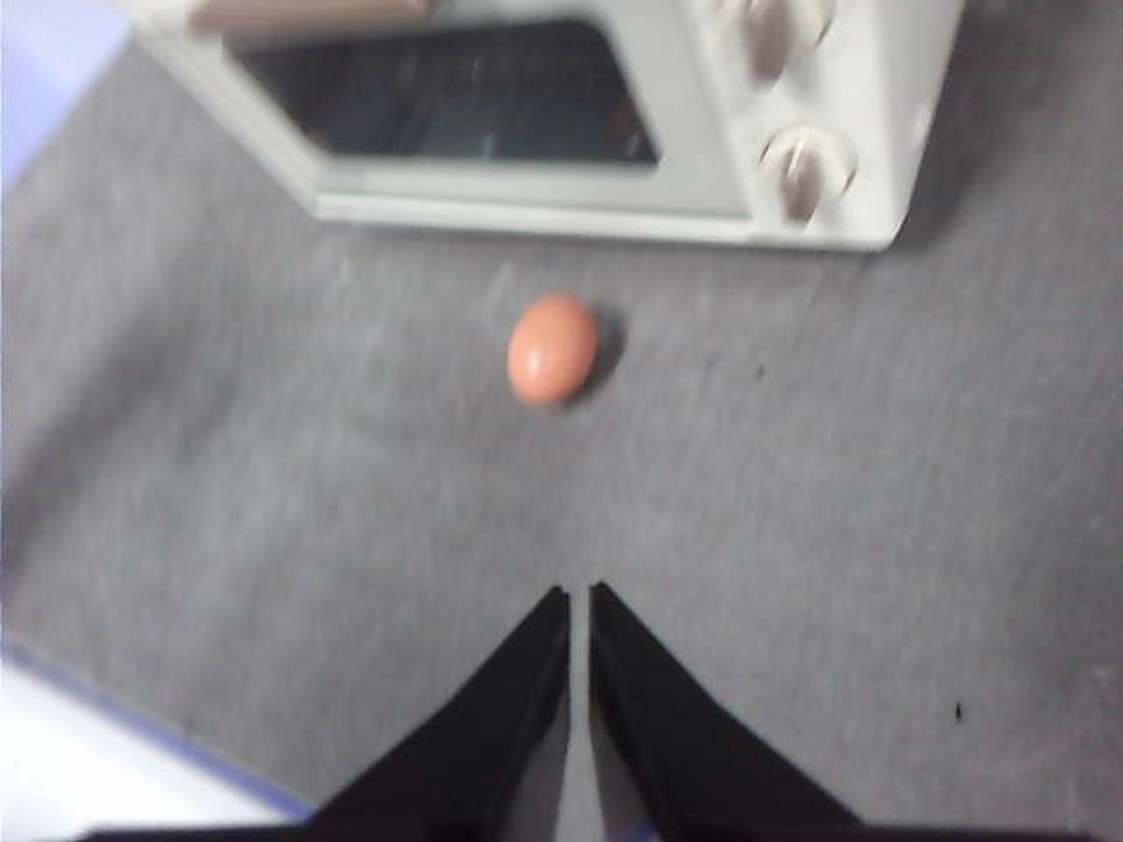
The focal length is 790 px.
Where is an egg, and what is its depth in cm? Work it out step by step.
Pixel: (551, 351)
Edges: (509, 349), (595, 349)
Apparent span = 595 - 509 = 86 px
Actual span ~ 4.2 cm
Distance from the camera = focal length * actual span / apparent span = 790 * 4.2 / 86 = 38.6 cm
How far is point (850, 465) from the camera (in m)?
0.34
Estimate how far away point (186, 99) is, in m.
0.71
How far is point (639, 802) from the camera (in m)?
0.08
